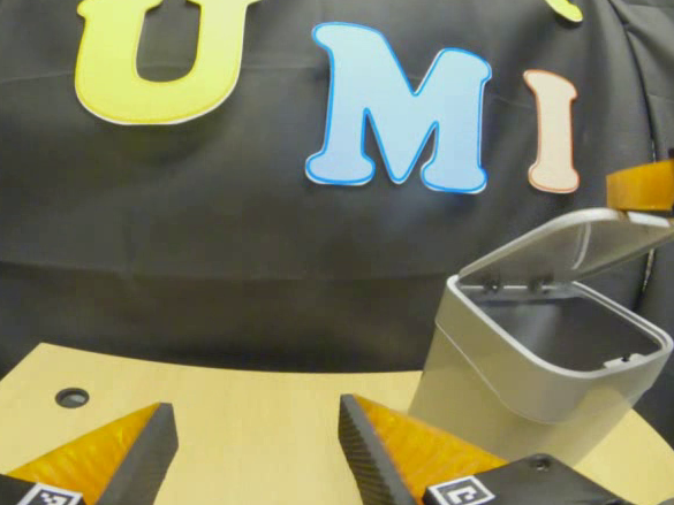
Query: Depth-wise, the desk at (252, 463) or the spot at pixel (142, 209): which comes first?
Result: the desk at (252, 463)
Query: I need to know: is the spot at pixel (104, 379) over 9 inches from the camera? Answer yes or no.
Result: yes
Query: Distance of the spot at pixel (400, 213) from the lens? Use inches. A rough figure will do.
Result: 26 inches
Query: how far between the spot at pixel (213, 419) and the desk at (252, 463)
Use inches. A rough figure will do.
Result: 4 inches
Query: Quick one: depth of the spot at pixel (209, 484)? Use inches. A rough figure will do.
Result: 13 inches
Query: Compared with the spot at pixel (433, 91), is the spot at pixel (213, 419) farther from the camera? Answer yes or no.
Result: no
